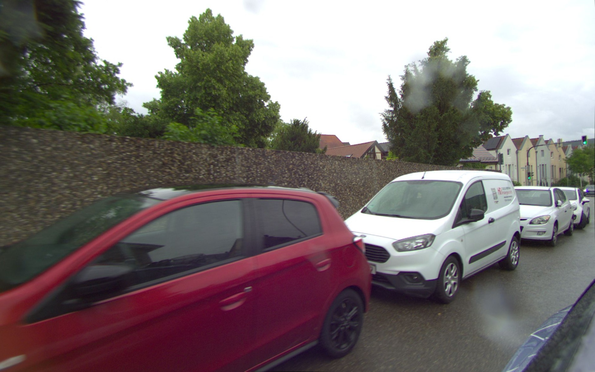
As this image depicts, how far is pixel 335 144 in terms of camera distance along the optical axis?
4705cm

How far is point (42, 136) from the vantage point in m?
4.59

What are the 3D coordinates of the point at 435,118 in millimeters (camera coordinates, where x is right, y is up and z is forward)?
(6847, 2947, 14858)

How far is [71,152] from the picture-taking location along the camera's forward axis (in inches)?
188

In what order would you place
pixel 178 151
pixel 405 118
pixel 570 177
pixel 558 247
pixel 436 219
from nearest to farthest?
pixel 436 219, pixel 178 151, pixel 558 247, pixel 405 118, pixel 570 177

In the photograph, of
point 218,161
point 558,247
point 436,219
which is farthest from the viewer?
point 558,247

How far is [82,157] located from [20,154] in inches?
28.8

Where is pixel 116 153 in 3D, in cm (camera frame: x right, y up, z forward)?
(-296, 46, 515)

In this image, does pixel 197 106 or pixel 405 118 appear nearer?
pixel 197 106

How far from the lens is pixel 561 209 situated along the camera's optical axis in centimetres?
792

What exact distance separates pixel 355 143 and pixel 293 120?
404 inches

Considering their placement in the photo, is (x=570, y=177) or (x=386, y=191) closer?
(x=386, y=191)

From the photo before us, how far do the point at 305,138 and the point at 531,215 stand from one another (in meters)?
23.6

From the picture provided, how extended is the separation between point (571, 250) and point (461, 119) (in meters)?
9.64

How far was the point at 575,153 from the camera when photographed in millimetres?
64412

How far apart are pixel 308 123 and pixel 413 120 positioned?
52.2 feet

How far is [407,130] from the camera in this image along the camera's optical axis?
15.7m

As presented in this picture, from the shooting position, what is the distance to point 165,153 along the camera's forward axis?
5.68m

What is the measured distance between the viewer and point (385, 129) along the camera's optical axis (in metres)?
16.6

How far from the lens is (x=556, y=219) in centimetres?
748

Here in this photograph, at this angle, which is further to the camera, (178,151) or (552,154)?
(552,154)

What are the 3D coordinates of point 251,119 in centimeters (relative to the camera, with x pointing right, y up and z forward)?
(-265, 384, 1947)

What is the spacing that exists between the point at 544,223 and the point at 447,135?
838cm
